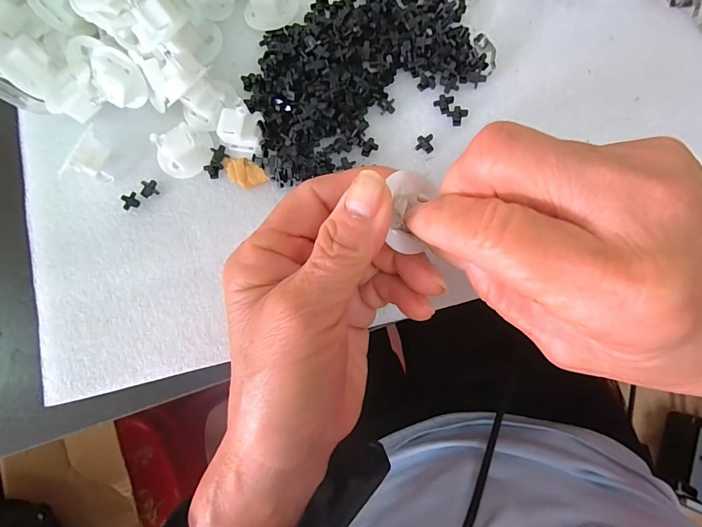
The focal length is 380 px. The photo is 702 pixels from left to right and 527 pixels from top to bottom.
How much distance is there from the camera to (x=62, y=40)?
0.22 meters

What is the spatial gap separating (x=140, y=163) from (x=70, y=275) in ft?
0.25

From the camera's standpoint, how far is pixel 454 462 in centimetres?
27.0

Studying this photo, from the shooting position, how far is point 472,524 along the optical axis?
0.23 metres

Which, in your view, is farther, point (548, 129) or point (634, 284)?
point (548, 129)

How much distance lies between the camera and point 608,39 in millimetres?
215

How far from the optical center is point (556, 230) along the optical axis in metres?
0.10

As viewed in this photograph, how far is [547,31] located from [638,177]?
166 millimetres

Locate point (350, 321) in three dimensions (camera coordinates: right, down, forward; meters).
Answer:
(0.000, 0.027, 0.178)

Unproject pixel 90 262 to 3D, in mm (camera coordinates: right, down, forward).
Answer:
(-148, -1, 219)

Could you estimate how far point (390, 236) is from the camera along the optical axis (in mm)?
150

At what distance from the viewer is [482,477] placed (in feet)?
0.84

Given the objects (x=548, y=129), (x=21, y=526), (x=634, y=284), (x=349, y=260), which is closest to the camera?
(x=634, y=284)

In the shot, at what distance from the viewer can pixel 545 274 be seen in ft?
0.34

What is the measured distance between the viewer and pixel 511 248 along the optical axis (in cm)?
10.7

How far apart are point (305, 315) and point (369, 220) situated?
41mm

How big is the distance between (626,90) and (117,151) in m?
0.29

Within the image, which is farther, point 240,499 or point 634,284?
point 240,499

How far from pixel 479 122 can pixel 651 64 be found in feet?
0.32

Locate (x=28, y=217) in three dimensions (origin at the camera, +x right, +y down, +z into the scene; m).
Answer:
(-0.188, -0.027, 0.224)

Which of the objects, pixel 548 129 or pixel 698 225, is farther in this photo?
pixel 548 129

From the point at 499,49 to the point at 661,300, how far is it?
18.6 cm

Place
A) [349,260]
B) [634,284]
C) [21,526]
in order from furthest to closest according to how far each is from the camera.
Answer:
1. [21,526]
2. [349,260]
3. [634,284]
